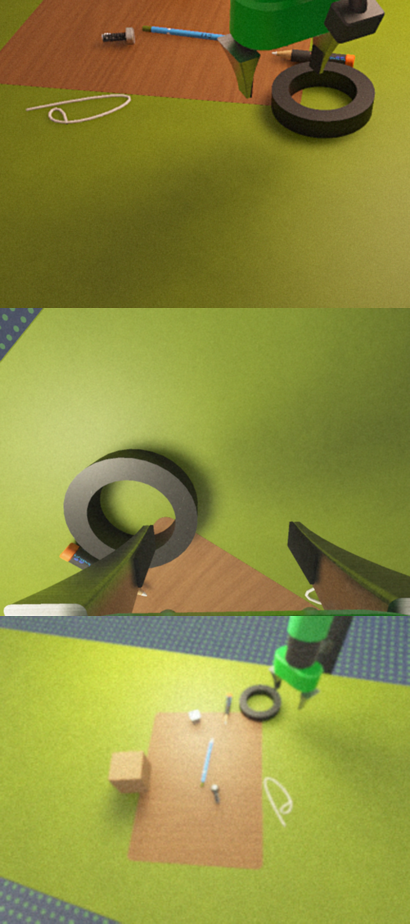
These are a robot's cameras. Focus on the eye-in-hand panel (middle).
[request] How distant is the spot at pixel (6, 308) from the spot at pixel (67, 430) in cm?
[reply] 125.7 cm
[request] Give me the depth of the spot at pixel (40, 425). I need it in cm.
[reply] 16.7 cm
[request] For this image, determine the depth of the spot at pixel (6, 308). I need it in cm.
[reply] 89.7 cm
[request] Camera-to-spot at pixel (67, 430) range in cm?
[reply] 16.9 cm
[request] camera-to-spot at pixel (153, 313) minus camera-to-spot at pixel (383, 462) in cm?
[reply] -4.4 cm
